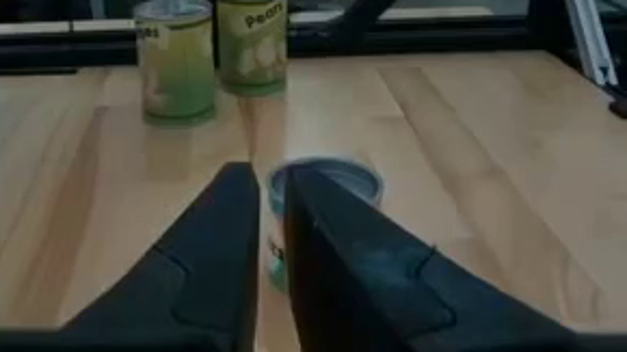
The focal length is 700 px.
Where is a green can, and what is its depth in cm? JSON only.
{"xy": [174, 20], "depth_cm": 58.8}
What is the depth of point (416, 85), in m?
0.680
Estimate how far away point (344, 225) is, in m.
0.082
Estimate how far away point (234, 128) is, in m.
0.604
